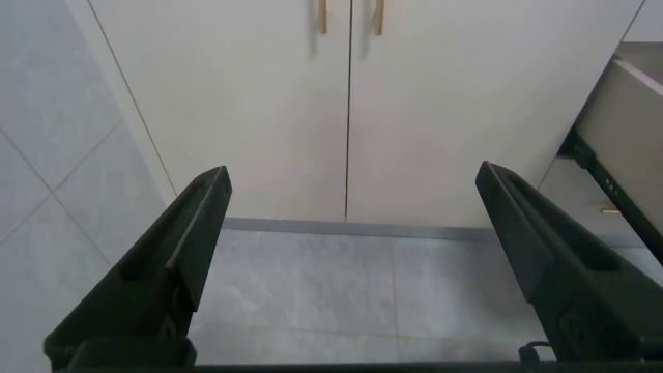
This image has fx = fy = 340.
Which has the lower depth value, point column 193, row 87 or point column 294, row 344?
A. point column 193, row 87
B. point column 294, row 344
A.
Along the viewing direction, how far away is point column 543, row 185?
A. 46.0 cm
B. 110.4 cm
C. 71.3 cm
C.
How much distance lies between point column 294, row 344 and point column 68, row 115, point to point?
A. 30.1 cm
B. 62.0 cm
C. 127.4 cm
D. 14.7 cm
B.
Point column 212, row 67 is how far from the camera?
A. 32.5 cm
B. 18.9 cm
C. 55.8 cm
C.
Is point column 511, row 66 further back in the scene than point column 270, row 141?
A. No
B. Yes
A.
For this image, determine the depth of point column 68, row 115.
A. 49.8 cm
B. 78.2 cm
A.
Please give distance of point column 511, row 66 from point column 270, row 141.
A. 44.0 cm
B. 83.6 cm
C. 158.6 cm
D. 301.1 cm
A.
